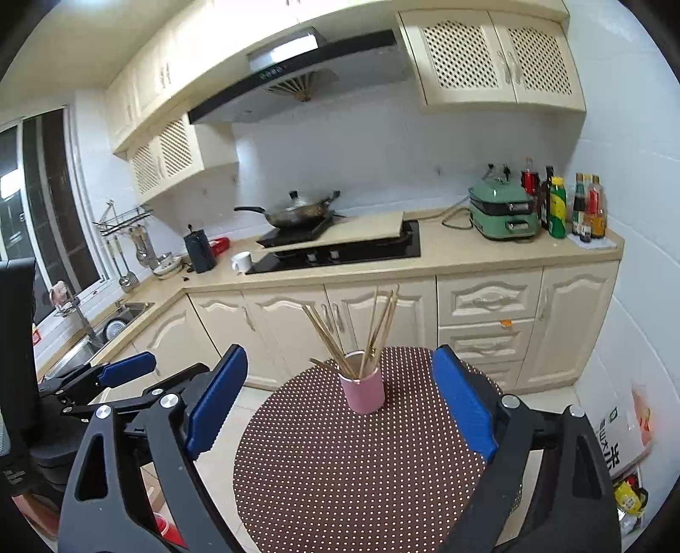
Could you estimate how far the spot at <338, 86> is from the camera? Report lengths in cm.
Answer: 106.2 centimeters
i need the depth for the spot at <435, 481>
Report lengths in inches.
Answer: 12.1 inches
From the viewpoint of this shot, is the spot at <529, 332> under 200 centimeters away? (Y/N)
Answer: Y
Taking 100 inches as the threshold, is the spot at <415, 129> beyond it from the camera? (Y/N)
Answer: N
